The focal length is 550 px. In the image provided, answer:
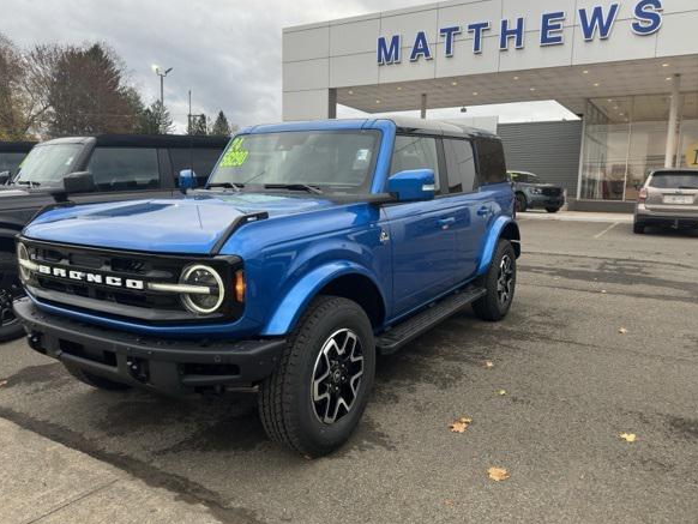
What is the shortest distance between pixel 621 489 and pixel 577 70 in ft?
62.7

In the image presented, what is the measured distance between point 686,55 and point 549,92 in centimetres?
755

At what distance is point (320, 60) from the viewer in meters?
22.4

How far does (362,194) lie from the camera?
356 cm

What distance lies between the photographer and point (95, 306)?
286 centimetres

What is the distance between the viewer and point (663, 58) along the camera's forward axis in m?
16.9

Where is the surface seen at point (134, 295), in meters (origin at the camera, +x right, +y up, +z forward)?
(-1.06, -0.17, 2.74)

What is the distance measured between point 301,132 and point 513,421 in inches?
99.8

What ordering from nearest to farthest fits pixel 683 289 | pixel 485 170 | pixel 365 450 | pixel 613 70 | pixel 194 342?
1. pixel 194 342
2. pixel 365 450
3. pixel 485 170
4. pixel 683 289
5. pixel 613 70

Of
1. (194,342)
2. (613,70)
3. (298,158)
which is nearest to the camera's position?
(194,342)

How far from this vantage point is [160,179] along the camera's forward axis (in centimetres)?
653

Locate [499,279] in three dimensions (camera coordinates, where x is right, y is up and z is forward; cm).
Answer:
(158, -19, 576)

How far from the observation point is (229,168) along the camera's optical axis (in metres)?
4.39

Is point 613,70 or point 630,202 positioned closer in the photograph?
point 613,70

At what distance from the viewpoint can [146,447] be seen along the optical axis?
10.6 feet

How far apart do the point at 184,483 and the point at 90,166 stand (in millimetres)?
4202

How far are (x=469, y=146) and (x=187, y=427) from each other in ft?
11.7

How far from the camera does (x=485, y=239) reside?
5.37m

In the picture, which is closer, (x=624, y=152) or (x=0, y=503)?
(x=0, y=503)

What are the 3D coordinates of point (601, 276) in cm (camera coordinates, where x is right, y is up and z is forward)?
(390, -22, 847)

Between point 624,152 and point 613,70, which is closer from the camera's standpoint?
point 613,70

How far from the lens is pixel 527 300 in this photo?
6.88m

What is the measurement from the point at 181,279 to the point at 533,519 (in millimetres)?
1971
